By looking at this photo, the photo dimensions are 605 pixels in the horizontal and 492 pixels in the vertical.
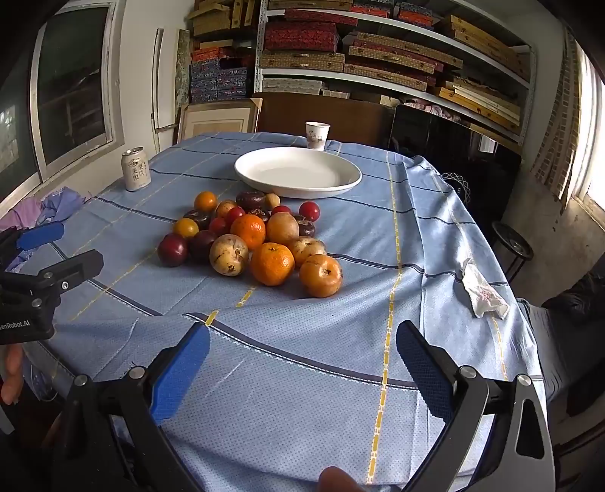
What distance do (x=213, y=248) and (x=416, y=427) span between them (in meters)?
0.261

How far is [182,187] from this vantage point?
1.386 feet

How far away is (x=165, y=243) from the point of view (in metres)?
0.239

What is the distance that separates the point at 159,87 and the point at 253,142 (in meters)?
1.245

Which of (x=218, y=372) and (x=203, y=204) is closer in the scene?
(x=218, y=372)

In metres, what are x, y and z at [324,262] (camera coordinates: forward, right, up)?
(0.236, 0.021, -0.004)

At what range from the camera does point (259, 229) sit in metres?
0.277

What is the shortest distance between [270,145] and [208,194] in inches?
16.89

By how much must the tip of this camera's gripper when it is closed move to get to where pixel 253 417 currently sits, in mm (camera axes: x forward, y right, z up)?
(5, -37, -76)

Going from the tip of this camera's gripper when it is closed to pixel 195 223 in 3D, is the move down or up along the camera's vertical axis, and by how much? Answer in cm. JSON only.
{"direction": "up", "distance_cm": 8.2}

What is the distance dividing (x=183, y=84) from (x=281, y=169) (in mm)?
1649

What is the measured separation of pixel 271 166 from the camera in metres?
0.503

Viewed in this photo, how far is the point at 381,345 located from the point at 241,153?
1.972 ft

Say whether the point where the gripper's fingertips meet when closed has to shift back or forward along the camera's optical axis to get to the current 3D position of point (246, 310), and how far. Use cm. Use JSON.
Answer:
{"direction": "forward", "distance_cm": 6.9}

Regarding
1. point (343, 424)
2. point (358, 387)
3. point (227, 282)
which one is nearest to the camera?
point (343, 424)

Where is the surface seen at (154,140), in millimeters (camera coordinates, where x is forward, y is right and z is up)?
(1278, -1090, 857)

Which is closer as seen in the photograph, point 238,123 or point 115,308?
point 115,308

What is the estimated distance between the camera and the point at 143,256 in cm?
26.0

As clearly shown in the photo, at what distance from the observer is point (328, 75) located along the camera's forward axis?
1.126 m

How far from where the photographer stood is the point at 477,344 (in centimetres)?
20.1

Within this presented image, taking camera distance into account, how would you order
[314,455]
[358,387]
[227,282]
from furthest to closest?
1. [227,282]
2. [358,387]
3. [314,455]

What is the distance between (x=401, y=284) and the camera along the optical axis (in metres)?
0.265

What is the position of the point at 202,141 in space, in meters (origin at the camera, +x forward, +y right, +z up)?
(0.692, -0.357, 0.409)

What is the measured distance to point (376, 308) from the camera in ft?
0.777

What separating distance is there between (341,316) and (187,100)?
79.34 inches

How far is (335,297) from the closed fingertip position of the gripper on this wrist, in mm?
108
